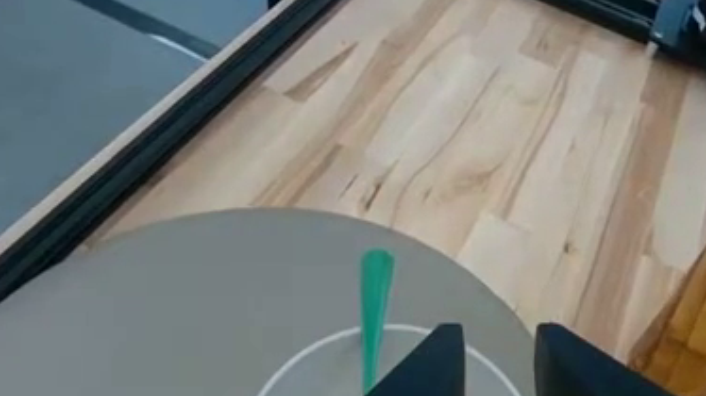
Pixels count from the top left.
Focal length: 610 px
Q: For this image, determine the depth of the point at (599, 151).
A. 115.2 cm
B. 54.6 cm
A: B
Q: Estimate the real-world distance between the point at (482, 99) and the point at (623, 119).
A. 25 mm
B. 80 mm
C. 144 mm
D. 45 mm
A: C
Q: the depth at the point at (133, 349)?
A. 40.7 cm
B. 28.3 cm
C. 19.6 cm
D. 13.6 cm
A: A
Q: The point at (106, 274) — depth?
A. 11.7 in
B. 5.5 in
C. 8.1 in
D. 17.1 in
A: D
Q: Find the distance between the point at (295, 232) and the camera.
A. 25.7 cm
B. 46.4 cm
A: B
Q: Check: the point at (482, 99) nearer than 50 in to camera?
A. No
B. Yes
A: B
